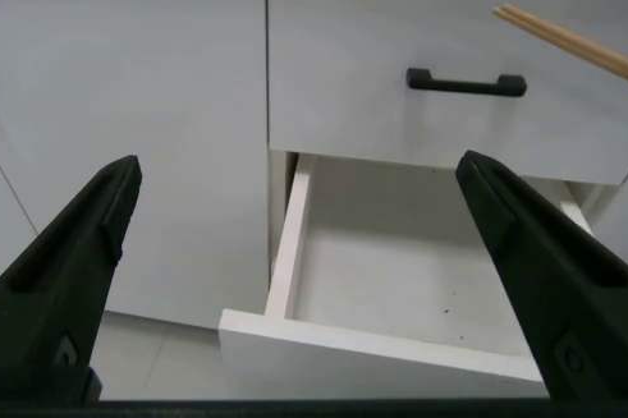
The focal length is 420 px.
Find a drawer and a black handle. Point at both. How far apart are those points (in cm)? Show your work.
Drawer: at (287, 252), depth ~ 41.4 cm
Black handle: at (466, 82), depth ~ 36.6 cm
Offset across the image ~ 22.0 cm
Depth offset = 41.4 - 36.6 = 4.8 cm
Total distance = sqrt(offset across the image**2 + depth offset**2) = sqrt(22.0**2 + 4.8**2) = 22.5 cm
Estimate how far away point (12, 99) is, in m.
0.483
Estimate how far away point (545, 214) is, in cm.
9.9
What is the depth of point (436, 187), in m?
0.663
